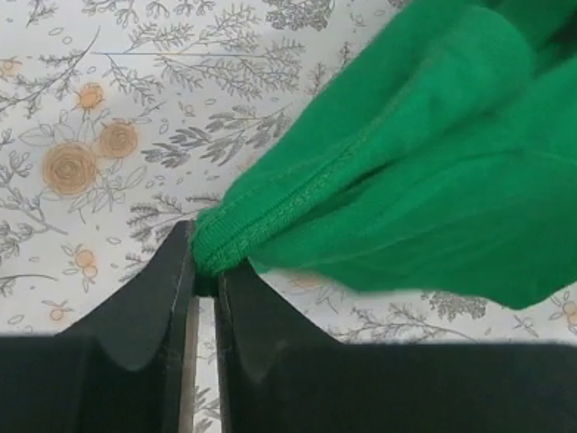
Point (534, 355) has a depth from the camera of 3.6 cm.
From the viewpoint of this photo, point (152, 183) is 40.7 cm away.
The distance from the camera to point (24, 275) is 39.0 cm.
Seen from the camera, point (481, 318) lies at a depth of 43.1 cm.
distance from point (242, 151) to point (481, 318) is roughly 20.3 cm
Measured from the camera, point (31, 195) is 39.5 cm away.
From where the picture was taken, point (242, 151) is about 41.8 cm away.
